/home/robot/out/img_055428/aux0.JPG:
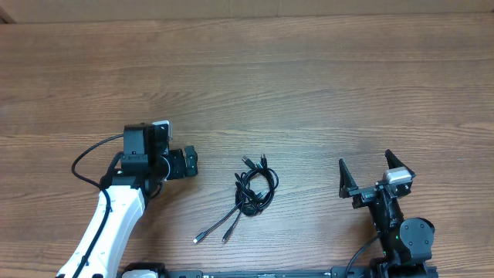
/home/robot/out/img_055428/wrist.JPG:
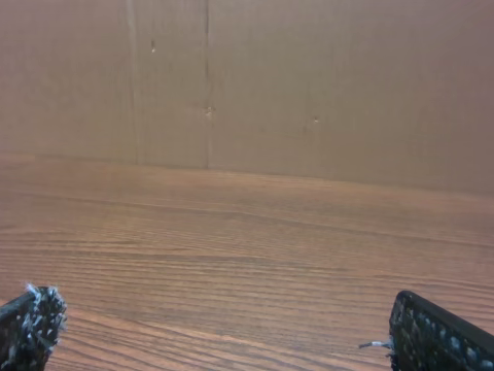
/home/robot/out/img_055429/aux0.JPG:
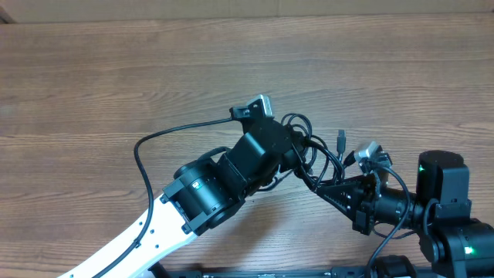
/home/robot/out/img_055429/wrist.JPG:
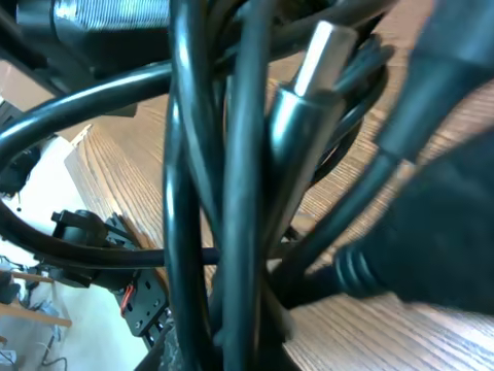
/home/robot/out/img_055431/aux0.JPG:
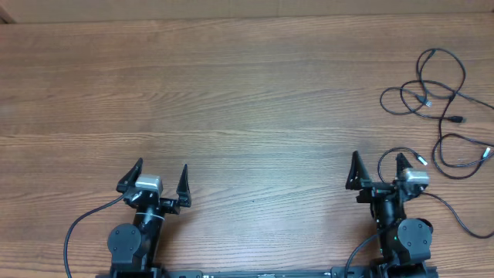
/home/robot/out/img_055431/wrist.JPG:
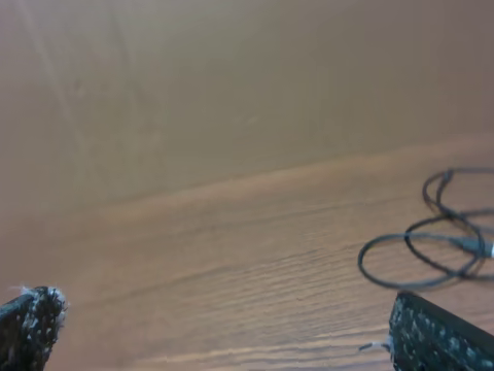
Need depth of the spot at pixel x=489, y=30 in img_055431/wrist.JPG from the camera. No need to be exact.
I'd say 54 centimeters.
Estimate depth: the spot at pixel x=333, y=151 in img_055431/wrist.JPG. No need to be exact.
Looks like 62 centimeters.
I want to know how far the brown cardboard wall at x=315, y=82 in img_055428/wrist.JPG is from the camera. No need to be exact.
About 57 centimeters.
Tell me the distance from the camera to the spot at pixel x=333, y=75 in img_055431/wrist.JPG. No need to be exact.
Roughly 57 centimeters from the viewpoint.
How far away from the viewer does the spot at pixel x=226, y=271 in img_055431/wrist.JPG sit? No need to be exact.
The depth is 40 centimeters.
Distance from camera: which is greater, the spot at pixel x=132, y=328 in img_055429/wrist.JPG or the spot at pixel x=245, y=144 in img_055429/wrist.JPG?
That's the spot at pixel x=132, y=328 in img_055429/wrist.JPG.
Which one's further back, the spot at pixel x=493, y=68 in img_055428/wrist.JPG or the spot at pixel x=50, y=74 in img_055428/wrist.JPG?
The spot at pixel x=50, y=74 in img_055428/wrist.JPG lies farther out.
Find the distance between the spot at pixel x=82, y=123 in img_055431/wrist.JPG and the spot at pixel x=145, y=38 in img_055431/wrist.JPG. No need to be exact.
Straight line: 19 centimeters.
